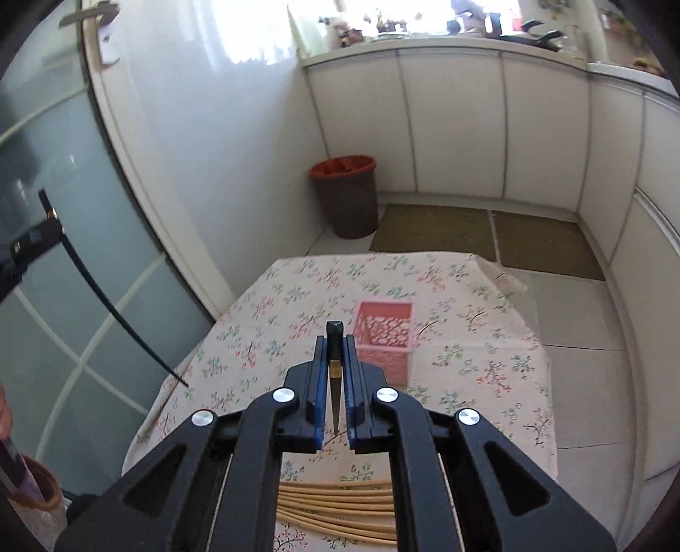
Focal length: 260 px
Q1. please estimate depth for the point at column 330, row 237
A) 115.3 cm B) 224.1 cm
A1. A

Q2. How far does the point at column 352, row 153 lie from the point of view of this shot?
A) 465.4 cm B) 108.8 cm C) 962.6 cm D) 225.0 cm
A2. B

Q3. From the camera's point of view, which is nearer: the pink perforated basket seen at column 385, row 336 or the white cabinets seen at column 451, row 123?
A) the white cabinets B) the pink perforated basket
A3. B

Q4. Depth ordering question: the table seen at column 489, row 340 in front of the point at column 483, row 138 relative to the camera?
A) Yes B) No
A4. A

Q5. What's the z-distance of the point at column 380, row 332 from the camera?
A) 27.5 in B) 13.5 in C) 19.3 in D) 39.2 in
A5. B

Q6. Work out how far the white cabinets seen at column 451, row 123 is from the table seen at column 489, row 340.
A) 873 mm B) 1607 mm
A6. A

